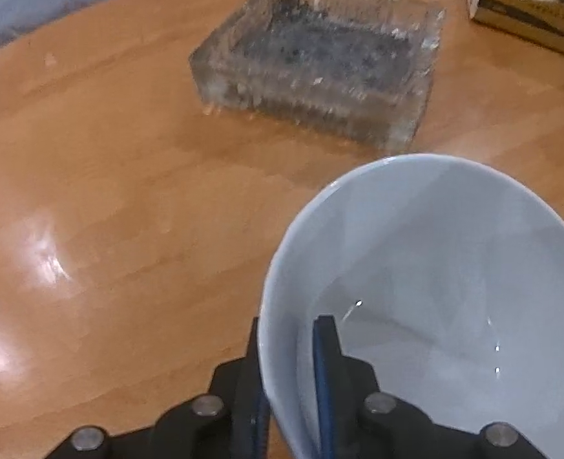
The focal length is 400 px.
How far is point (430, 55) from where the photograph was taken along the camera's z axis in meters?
0.231

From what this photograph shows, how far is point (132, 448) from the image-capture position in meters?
0.070

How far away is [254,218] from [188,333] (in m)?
0.073

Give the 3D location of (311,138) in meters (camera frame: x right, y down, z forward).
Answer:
(0.019, -0.058, 0.249)

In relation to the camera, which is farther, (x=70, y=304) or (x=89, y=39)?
(x=89, y=39)

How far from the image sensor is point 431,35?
24.2 cm

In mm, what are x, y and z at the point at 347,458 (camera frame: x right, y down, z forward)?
(12, 44, 67)

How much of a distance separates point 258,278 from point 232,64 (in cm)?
13.0

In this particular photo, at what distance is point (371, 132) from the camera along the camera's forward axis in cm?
22.8

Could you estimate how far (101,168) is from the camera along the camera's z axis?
0.243m

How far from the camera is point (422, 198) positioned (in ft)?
0.438

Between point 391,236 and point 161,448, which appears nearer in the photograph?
point 161,448

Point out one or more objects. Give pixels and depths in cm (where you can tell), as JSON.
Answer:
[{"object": "tissue box", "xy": [541, 8], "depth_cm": 28.3}, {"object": "round wooden table", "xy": [69, 241], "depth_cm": 21.6}, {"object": "large glass ashtray", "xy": [321, 66]}, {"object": "white bowl", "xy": [444, 306], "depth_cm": 14.9}]

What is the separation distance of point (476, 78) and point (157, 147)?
0.843 ft

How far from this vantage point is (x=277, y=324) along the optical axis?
0.101 meters

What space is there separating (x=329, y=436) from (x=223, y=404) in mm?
24

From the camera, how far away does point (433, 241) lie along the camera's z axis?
143 millimetres

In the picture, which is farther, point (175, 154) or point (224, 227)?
point (175, 154)
